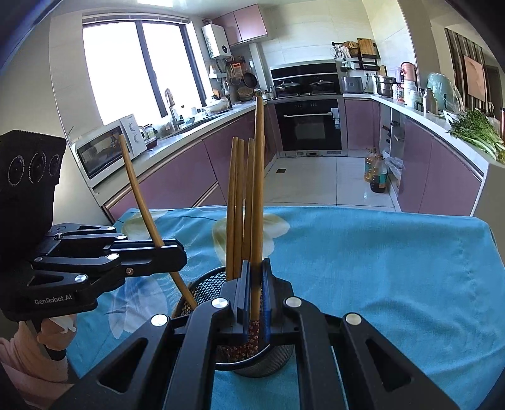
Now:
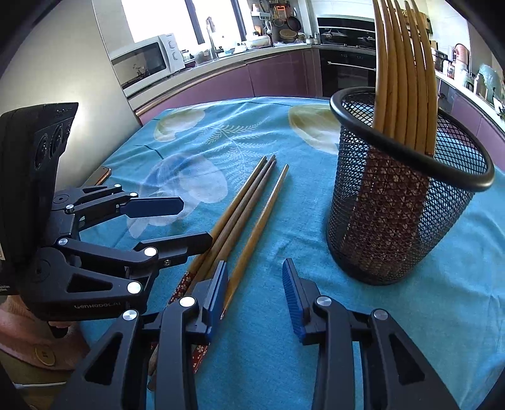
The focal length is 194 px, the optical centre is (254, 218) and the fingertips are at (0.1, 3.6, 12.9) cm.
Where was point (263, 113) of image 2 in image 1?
[194, 230]
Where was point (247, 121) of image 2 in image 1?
[183, 239]
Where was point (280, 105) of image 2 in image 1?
[208, 220]
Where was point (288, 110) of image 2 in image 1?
[212, 226]
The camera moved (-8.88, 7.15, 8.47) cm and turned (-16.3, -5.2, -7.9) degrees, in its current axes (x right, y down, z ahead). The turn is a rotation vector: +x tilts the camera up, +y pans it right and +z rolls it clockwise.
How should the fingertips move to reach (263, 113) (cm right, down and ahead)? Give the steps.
In image 1: (194, 230)
Lens distortion: too large to triangulate
Depth by eye ~ 27.2 cm
Right of the camera ~ 1.4 cm
Down from the camera ~ -16.5 cm
From the fingertips = (right, down, depth) - fingertips = (1.4, -16.5, 27.2) - (0.1, 3.6, 12.9) = (1.3, -20.1, 14.3) cm
Between the fingers? no
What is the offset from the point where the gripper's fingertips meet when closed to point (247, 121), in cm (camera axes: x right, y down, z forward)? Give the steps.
In image 1: (183, 239)
Lens distortion: too large to triangulate
Depth by eye ~ 26.9 cm
Right of the camera ~ -1.0 cm
Down from the camera ~ -14.7 cm
From the fingertips = (right, down, depth) - fingertips = (-1.0, -14.7, 26.9) - (0.1, 3.6, 12.9) = (-1.1, -18.3, 14.0) cm
Between the fingers? no
